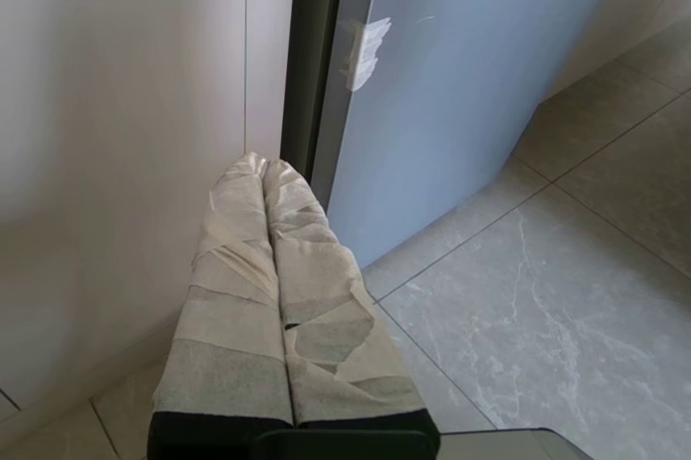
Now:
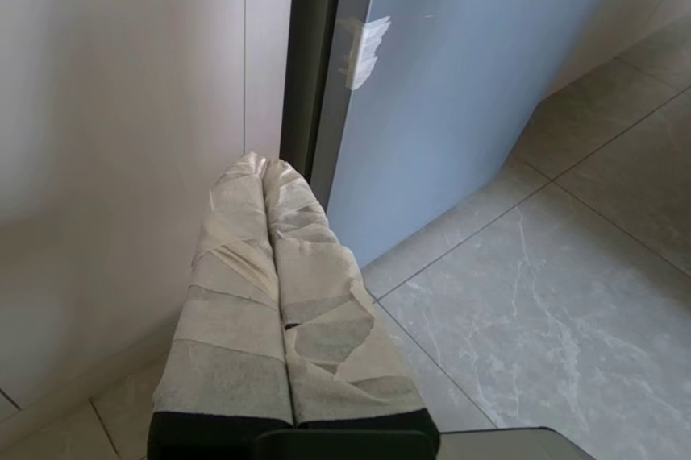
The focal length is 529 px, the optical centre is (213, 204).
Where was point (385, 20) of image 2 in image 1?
[385, 21]
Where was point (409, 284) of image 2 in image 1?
[409, 285]
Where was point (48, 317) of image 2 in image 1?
[49, 318]
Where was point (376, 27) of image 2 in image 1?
[376, 28]
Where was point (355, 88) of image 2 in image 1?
[356, 89]
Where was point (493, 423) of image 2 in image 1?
[492, 424]
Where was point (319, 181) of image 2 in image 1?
[319, 182]
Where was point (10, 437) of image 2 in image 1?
[9, 438]
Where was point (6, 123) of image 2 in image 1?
[8, 124]
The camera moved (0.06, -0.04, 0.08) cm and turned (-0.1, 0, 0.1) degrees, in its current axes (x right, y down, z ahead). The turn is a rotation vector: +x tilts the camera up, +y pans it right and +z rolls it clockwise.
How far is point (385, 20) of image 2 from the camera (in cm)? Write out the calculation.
In image 1: (385, 21)
Lens distortion: small
Without the rotation = (385, 21) rotated by (0.1, 0, -0.1) degrees = (385, 20)
Parallax in x = 385 - 385 = 0 px, too small to triangulate
Depth ~ 60.3 cm
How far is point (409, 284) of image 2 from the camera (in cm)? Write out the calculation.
In image 1: (409, 285)
Lens distortion: small
Without the rotation = (409, 285) rotated by (0.1, 0, -0.1) degrees = (409, 284)
Parallax in x = 409 - 409 = 0 px, too small to triangulate
Depth ~ 116.1 cm
